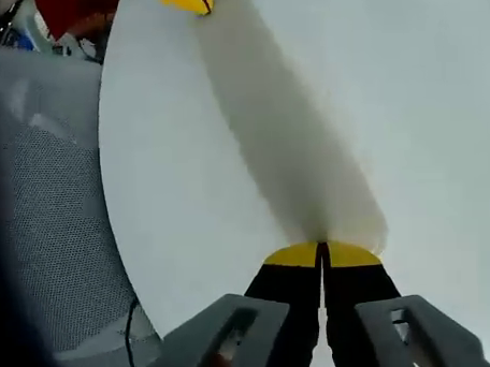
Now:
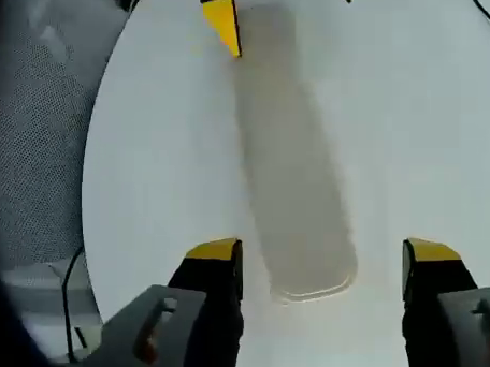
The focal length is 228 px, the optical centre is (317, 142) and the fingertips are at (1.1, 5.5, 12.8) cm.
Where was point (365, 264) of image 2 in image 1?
[393, 221]
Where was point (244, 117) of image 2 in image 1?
[223, 94]
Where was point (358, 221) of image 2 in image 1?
[372, 176]
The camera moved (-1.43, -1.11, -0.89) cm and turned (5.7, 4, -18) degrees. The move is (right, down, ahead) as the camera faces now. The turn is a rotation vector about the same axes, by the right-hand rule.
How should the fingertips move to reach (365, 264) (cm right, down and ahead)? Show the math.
In image 1: (393, 221)
Lens distortion: too large to triangulate
Depth by eye ~ 15.2 cm
Right of the camera ~ 3.7 cm
Down from the camera ~ 9.3 cm
Offset = (right, down, depth) - fingertips = (3.7, 9.3, 15.2) - (1.1, 5.5, 12.8) = (2.6, 3.8, 2.4) cm
Would the fingertips close on that exact spot? no
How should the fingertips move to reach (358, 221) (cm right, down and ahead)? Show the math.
In image 1: (372, 176)
Lens distortion: too large to triangulate
Depth by eye ~ 16.2 cm
Right of the camera ~ 3.1 cm
Down from the camera ~ 6.0 cm
Offset = (right, down, depth) - fingertips = (3.1, 6.0, 16.2) - (1.1, 5.5, 12.8) = (2.0, 0.5, 3.4) cm
Would the fingertips close on that exact spot? no
